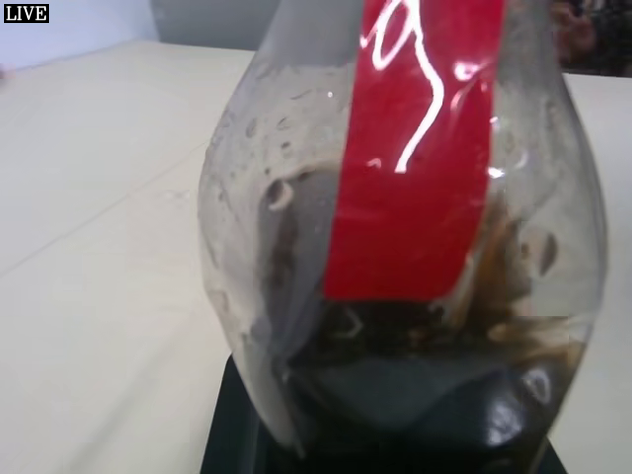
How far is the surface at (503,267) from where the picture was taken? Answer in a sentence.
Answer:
It's roughly 12.7 centimeters from the lens.
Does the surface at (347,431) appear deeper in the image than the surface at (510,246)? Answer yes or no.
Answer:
no
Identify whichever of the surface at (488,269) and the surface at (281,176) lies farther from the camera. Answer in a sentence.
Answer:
The farther one is the surface at (281,176).
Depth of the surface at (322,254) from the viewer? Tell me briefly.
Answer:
Close to 12.2 centimeters.
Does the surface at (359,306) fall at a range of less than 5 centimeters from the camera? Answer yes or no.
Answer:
no
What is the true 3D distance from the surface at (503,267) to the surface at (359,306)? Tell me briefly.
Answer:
5.7 centimeters
